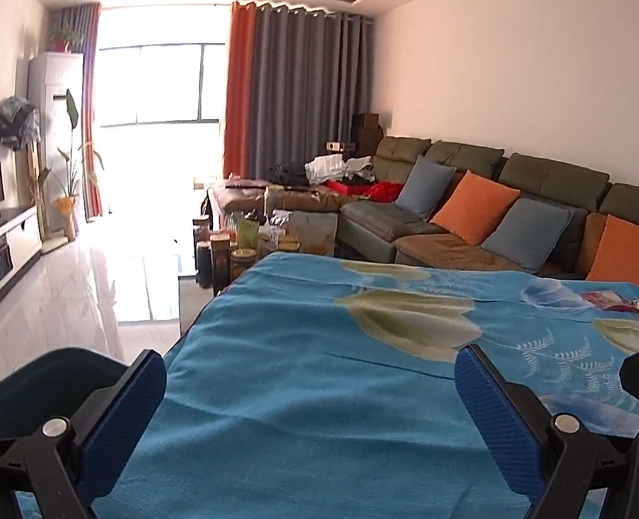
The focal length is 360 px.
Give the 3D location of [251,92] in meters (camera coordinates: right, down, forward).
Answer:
(-0.666, -1.648, 3.216)

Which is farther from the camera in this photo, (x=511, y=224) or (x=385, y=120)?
(x=385, y=120)

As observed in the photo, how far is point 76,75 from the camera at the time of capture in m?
2.368

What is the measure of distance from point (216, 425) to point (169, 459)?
0.040 m

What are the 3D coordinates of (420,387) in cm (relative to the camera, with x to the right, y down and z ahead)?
(7.8, 9.8, 25.4)

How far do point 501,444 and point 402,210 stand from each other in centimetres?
226.9

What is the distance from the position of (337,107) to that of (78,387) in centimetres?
371.2

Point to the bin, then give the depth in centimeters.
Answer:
(33, 391), 27.2 centimeters

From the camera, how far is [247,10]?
2886 mm

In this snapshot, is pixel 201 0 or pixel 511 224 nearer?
pixel 511 224

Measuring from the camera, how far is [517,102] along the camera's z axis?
1818mm

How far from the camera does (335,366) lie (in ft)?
0.906

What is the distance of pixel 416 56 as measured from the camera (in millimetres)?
2746

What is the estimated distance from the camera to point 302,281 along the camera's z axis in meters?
0.419

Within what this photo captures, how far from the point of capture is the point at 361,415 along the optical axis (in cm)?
22.6

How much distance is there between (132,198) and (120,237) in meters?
0.859

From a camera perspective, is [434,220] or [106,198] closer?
[434,220]

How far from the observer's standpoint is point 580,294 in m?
0.410
